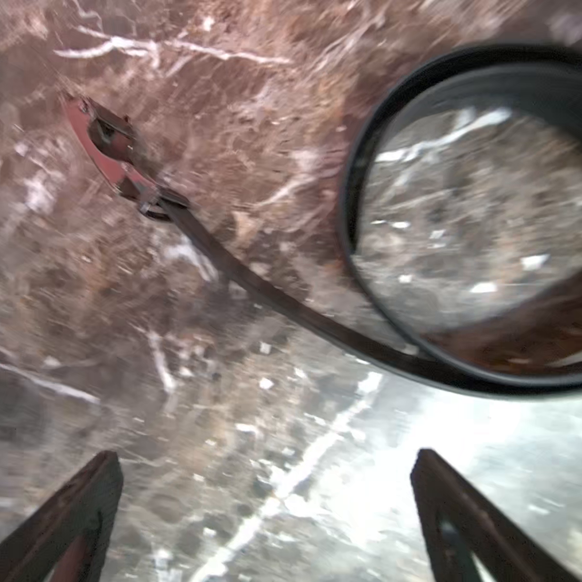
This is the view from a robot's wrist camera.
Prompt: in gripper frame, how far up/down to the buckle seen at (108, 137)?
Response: Up 7.1cm.

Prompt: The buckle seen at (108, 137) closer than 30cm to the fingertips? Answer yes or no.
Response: Yes.

